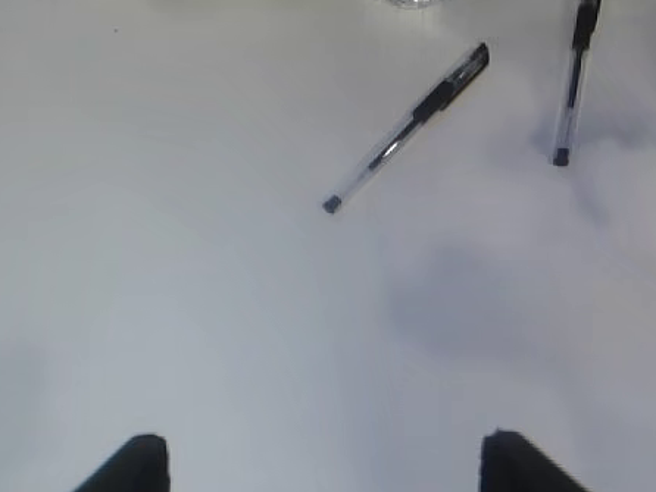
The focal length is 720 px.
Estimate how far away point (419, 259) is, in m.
0.43
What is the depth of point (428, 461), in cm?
39.6
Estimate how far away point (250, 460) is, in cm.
39.2
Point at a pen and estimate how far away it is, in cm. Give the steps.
Pixel: (475, 60)
Endpoints: (329, 212), (487, 48)
Size in pixels = √((487 − 329)² + (212 − 48)²) = 228 px
Real size ≈ 14.9 cm
Distance from the camera = focal length × real size / size in pixels = 720 × 14.9 / 228 = 47.1 cm
